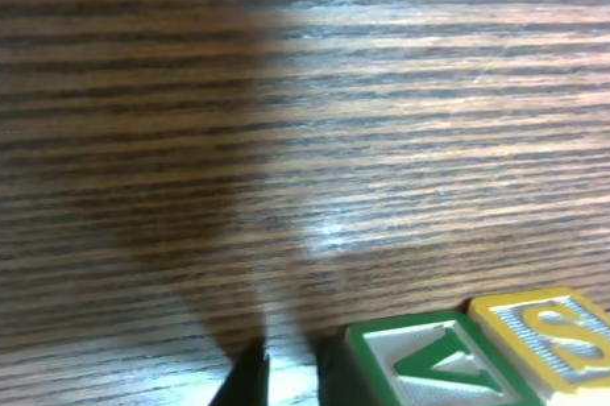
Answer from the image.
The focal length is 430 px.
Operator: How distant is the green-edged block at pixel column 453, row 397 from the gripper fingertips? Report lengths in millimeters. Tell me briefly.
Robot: About 36 millimeters.
